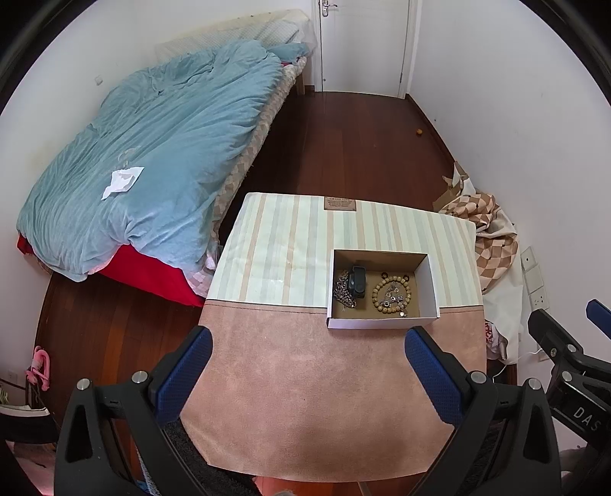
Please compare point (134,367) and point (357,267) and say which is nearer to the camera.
Depth-wise, of point (134,367) and point (357,267), the nearer is point (357,267).

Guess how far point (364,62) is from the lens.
Point (364,62) has a depth from the camera of 159.8 cm.

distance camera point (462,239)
The distance between the camera and point (462,239) comes out to 47.5 cm.

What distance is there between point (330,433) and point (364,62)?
Point (330,433) and point (364,62) sit about 256.5 cm from each other.

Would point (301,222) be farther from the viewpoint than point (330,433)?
yes

